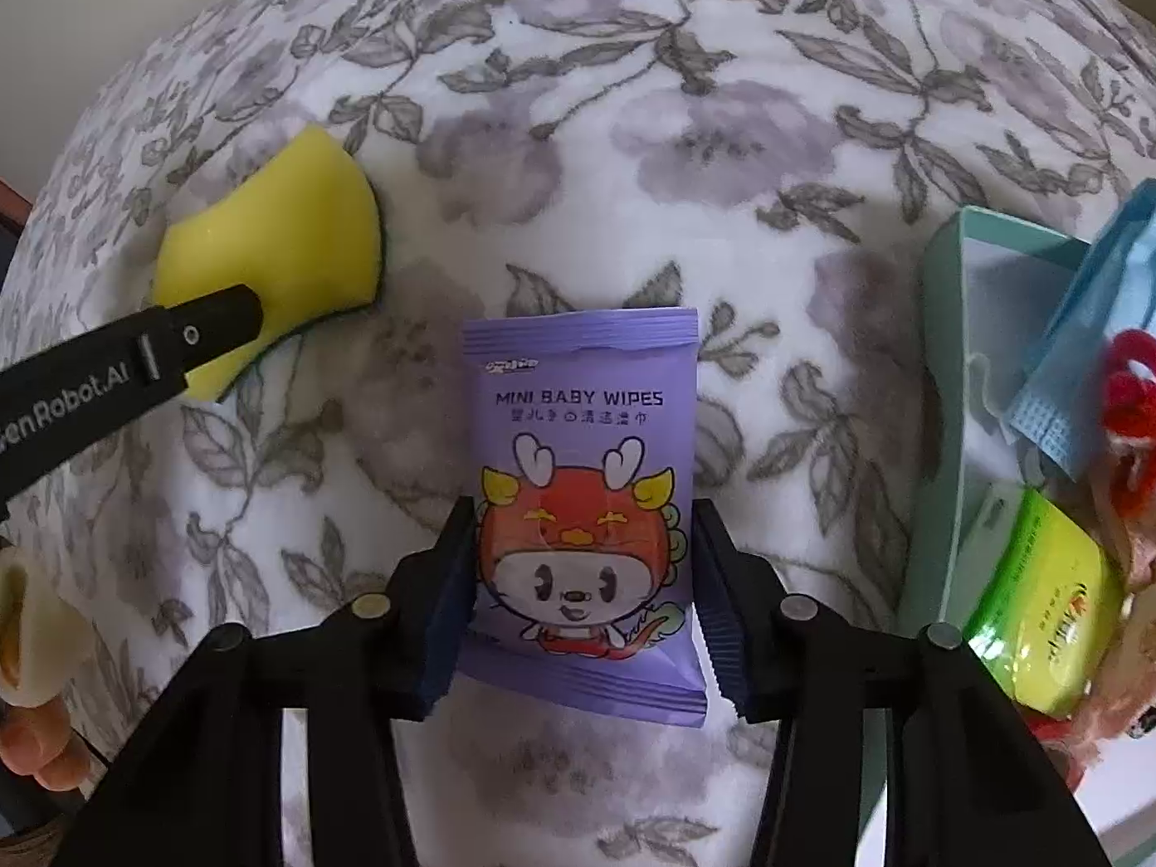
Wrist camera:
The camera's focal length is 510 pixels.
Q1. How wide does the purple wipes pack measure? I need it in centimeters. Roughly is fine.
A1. 5 centimetres

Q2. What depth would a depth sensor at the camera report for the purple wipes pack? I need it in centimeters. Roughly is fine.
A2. 11 centimetres

